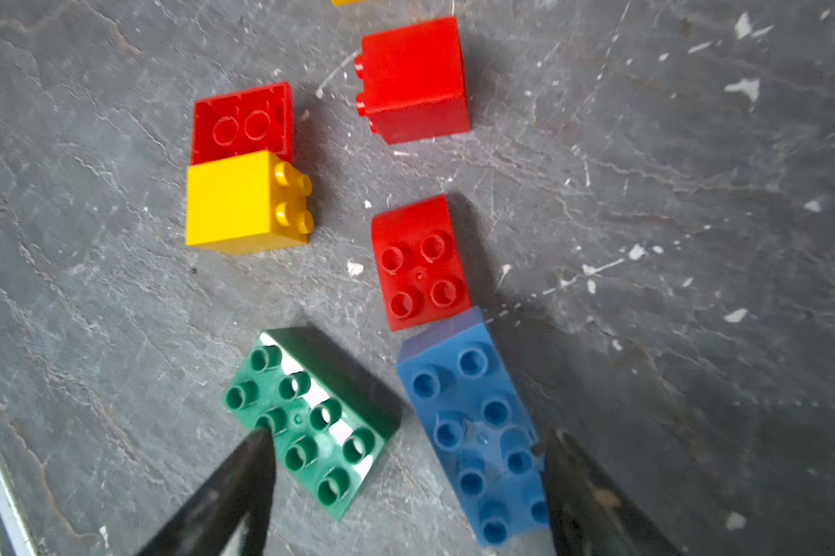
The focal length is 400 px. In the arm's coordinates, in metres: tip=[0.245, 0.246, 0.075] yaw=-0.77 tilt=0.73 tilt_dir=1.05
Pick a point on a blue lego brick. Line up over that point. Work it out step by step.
Blue lego brick: at (464, 397)
Spot straight below the gripper: (438, 420)
Offset right in the picture ≈ 0.008 m
Offset up in the picture ≈ 0.006 m
Picture right, in the arm's axes = (cos(yaw), sin(yaw)) = (cos(-0.77), sin(-0.77)) = (0.718, -0.696)
Picture up, in the arm's axes = (-sin(yaw), cos(yaw)) = (0.696, 0.718)
Move = offset right × picture right + offset up × picture up = 0.008 × (0.718, -0.696) + 0.006 × (0.696, 0.718) = (0.010, -0.001) m
Target = tip + move = (0.245, 0.246) + (0.010, -0.001) = (0.255, 0.245) m
Length of the move = √(0.010² + (-0.001)²) = 0.010 m
Lined up before the move (within 0.02 m)? 0.010 < 0.02, so yes
